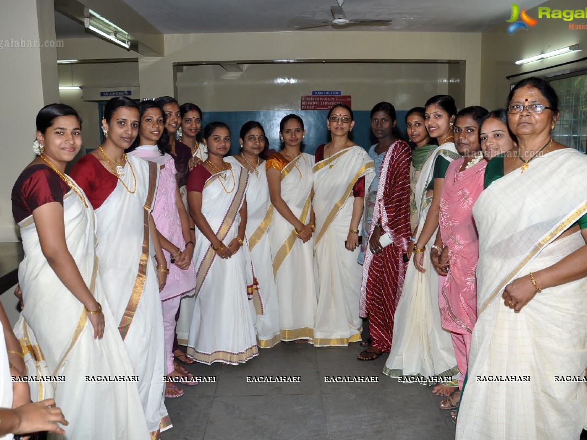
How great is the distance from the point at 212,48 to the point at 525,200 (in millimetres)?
5688

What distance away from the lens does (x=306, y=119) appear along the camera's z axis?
8357 mm

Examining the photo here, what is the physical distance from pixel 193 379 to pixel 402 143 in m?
2.05

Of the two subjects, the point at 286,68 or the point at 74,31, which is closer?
the point at 74,31

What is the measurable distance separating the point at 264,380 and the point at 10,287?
5.13ft

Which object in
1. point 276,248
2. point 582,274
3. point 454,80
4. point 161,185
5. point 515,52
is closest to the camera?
point 582,274

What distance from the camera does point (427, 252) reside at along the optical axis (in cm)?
315

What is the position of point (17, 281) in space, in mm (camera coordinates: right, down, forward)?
(-1567, 348, 2990)

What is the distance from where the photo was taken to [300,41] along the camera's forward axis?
678 cm

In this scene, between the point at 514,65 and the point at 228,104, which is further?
the point at 228,104

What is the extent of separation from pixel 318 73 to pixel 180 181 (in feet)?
17.6

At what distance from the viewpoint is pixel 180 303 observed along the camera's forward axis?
3945 mm

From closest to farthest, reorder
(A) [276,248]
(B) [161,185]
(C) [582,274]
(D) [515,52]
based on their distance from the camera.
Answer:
1. (C) [582,274]
2. (B) [161,185]
3. (A) [276,248]
4. (D) [515,52]

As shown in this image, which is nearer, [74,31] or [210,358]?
[210,358]

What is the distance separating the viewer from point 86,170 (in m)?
2.38

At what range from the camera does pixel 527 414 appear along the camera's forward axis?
6.51 feet

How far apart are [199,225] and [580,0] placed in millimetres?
4023

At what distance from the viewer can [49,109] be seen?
2.14m

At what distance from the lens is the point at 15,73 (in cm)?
354

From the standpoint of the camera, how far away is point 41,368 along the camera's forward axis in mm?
2174

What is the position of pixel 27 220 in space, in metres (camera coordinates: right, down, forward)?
(-1.03, 0.00, 2.04)

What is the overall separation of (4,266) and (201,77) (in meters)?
5.89

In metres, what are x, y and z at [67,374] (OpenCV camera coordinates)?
(-0.92, 0.63, 2.14)
